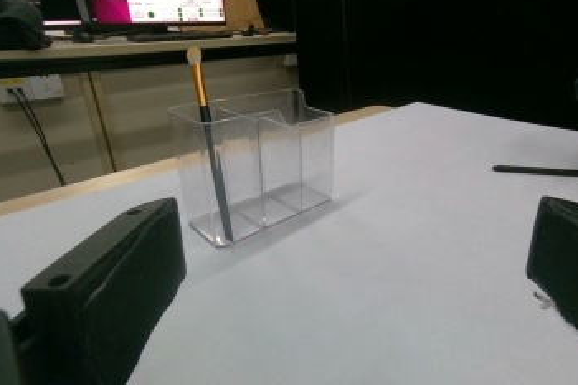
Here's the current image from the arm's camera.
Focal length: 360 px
[request] Not the length, the width: how wide is the organizer? Reply in plain English.
[reply] I'd say 132 millimetres.
[request] Need depth of the organizer from the camera. Reply in plain English.
[reply] Roughly 282 millimetres from the viewpoint.
